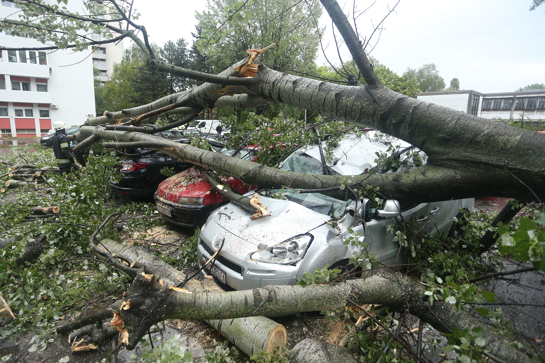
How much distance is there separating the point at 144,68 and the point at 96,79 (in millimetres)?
61105

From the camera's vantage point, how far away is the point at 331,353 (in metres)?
2.12

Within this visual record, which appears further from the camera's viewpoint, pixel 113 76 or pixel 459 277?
pixel 113 76

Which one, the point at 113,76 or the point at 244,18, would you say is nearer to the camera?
the point at 244,18

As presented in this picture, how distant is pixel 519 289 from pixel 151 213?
6.30 meters

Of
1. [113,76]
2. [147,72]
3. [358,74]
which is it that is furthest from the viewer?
[113,76]

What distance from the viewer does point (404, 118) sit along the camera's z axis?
263 cm

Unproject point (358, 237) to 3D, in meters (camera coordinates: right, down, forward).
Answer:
(0.89, 0.58, 2.95)

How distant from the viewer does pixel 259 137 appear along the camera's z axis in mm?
4930

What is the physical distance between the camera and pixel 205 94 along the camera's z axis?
4.85 m

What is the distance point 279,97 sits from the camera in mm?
3621

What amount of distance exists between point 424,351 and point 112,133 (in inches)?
275

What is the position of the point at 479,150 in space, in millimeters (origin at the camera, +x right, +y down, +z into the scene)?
(1663, -249, 2299)

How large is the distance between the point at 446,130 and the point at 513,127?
17.6 inches

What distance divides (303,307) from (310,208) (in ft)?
5.04

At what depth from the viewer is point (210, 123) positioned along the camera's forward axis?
66.7ft

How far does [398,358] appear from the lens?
217 cm

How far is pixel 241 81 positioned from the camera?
3.76 m

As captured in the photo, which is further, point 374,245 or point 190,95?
point 190,95

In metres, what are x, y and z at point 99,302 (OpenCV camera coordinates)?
(-1.99, 1.40, 3.29)

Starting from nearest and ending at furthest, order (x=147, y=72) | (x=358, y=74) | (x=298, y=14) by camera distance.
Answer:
(x=358, y=74) → (x=298, y=14) → (x=147, y=72)

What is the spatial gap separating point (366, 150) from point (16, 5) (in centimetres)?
585

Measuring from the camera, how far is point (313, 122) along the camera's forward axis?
18.9 ft
